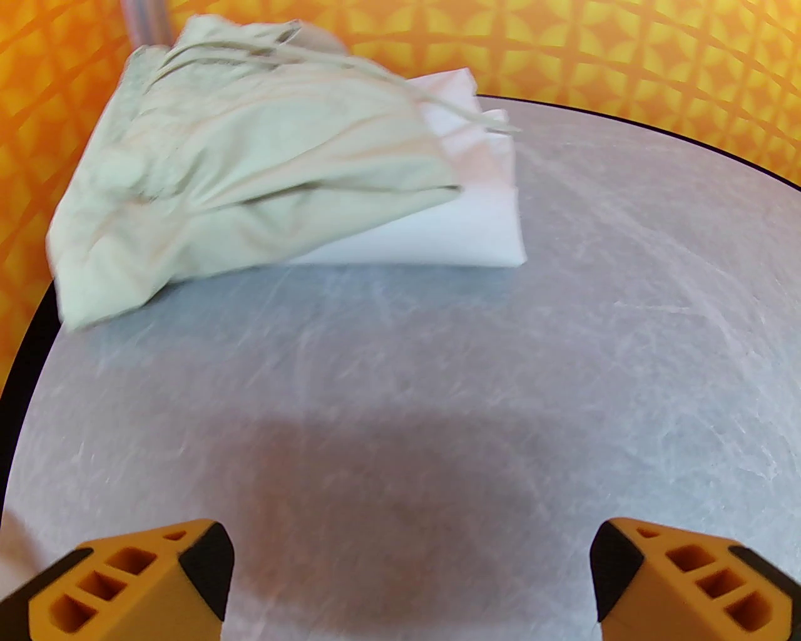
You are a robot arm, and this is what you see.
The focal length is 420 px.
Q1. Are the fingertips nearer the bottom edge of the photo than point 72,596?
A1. No.

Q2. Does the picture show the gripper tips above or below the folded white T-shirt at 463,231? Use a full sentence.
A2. The gripper tips appear below the folded white T-shirt at 463,231 in the picture.

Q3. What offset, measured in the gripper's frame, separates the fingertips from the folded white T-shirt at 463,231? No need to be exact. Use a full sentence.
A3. In gripper coordinates, the offset from the fingertips to the folded white T-shirt at 463,231 is 2 inches right, 1 inch up and 6 inches forward.

